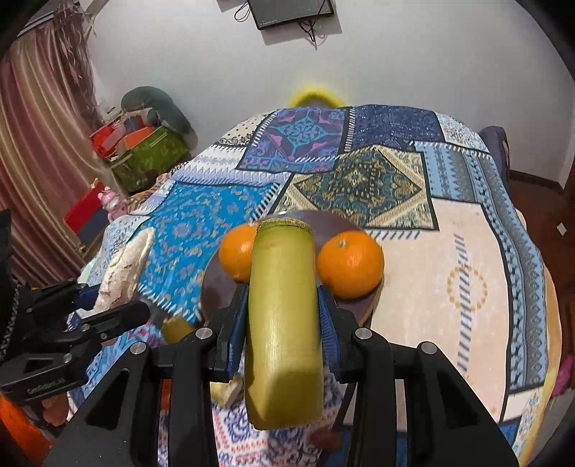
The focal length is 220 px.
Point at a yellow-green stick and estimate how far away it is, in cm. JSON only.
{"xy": [284, 323], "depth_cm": 9.1}
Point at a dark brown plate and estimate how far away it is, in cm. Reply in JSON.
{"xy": [215, 283], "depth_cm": 24.5}
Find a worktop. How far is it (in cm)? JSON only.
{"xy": [467, 251], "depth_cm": 18.9}
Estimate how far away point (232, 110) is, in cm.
123.7
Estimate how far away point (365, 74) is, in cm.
86.6
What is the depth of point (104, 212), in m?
0.795
